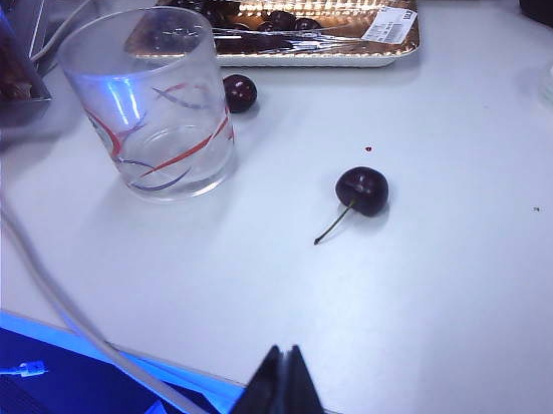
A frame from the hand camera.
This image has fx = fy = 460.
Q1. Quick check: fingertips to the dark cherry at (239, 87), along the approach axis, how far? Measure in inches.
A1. ~9.9 inches

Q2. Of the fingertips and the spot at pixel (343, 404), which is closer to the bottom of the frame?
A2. the spot at pixel (343, 404)

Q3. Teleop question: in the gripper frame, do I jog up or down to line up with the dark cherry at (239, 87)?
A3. down

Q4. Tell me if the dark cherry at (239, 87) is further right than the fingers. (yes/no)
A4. no

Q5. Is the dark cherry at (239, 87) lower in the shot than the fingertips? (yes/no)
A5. no

